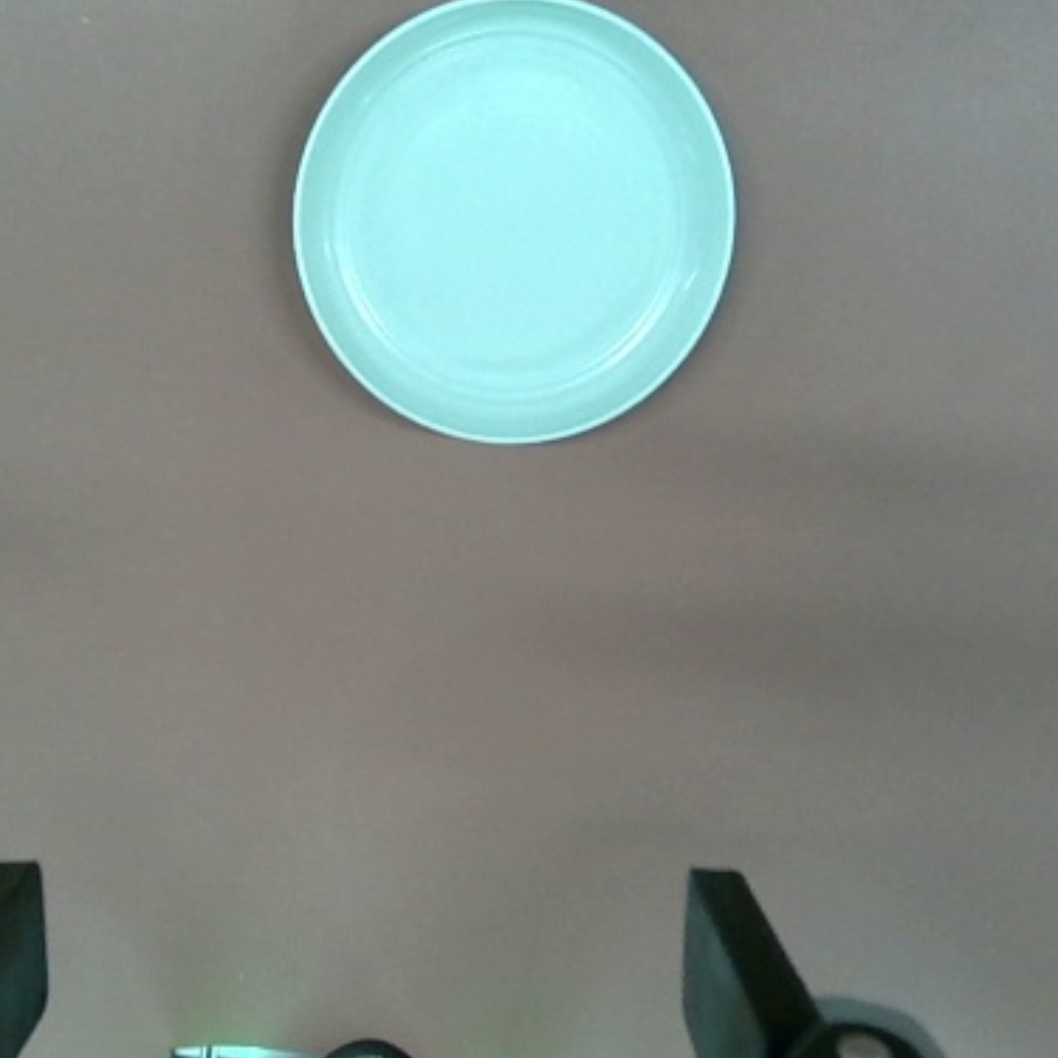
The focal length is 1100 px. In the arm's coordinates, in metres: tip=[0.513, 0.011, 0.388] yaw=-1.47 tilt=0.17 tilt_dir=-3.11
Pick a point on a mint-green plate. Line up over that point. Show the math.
Mint-green plate: pixel (512, 184)
Where the gripper would land: (425, 399)
Error right in the image ≈ 0.041 m
Error up in the image ≈ 0.098 m
Image right, in the arm's axes = (cos(yaw), sin(yaw)) = (cos(-1.47), sin(-1.47)) = (0.101, -0.995)
Image up, in the arm's axes = (-sin(yaw), cos(yaw)) = (0.995, 0.101)
Move = error right * image right + error up * image up = 0.041 * (0.101, -0.995) + 0.098 * (0.995, 0.101) = (0.102, -0.031) m
Target = tip + move = (0.513, 0.011) + (0.102, -0.031) = (0.615, -0.020) m
Length of the move = sqrt(0.102^2 + (-0.031)^2) = 0.107 m
Lined up before the move (within 0.02 m)? 0.107 >= 0.02, so no
